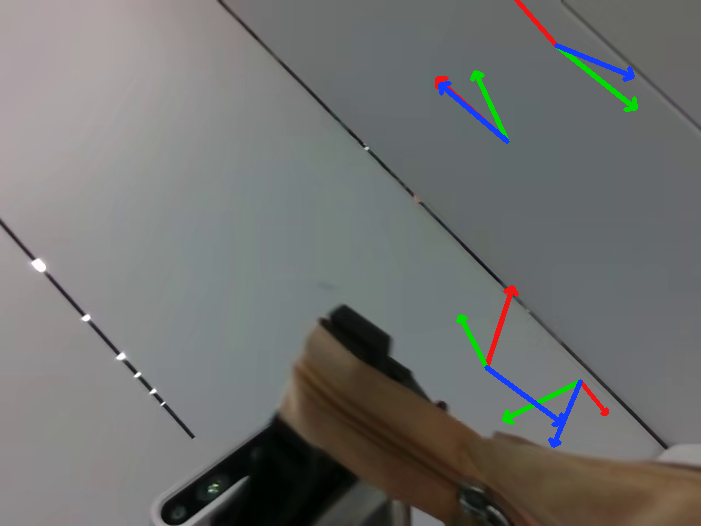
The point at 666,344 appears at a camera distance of 0.75 m.
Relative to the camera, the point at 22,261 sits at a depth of 0.84 m.
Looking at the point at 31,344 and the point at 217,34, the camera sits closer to the point at 31,344.
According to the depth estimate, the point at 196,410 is 0.81 m from the camera.
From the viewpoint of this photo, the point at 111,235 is 0.87 m away.
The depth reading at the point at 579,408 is 0.87 m.
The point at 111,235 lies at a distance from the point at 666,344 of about 0.69 m.
